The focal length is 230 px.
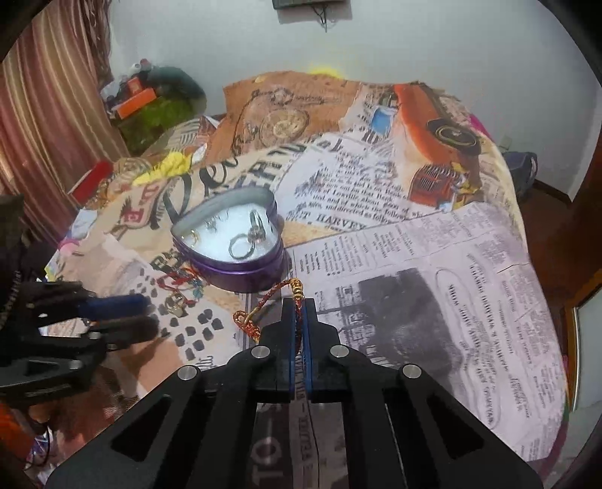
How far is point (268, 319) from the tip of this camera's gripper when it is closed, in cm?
3.7

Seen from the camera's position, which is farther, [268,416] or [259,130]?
[259,130]

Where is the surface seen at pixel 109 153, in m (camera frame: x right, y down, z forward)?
(-1.427, -0.736, 1.262)

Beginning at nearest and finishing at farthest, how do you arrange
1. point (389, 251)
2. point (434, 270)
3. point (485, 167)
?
point (434, 270)
point (389, 251)
point (485, 167)

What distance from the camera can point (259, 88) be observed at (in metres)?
0.53

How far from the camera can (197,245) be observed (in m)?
0.18

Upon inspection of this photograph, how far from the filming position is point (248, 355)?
0.07 metres

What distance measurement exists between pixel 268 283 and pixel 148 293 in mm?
110

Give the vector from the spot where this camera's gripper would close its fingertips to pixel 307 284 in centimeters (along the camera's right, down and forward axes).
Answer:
(0.9, -1.0, 4.5)

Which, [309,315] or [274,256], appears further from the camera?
[274,256]

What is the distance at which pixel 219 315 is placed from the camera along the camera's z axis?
0.526 ft

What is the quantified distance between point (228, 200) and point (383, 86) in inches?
27.63

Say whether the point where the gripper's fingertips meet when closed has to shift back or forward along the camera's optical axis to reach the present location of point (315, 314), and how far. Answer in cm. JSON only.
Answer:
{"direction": "back", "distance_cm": 2.5}

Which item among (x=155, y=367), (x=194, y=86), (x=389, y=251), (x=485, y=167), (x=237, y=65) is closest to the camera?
(x=155, y=367)

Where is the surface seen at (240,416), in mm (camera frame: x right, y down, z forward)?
(-14, 45, 49)

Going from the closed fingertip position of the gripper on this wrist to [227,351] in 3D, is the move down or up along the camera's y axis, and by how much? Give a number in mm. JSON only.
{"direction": "down", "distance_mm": 31}

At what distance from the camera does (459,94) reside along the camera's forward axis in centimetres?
84.2

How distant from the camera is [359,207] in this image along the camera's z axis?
8.84 inches

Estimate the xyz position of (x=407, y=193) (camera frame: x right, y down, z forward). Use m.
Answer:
(0.124, -0.060, 0.226)

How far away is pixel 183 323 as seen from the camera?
15.5 centimetres

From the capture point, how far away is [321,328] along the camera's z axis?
0.306ft

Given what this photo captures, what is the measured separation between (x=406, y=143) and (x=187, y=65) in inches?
65.85

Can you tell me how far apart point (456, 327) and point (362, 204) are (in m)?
0.15

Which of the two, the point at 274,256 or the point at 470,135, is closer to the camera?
the point at 274,256

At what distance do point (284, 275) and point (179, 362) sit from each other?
4.16 inches

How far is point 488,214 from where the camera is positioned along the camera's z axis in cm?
18.9

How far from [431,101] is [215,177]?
60.0cm
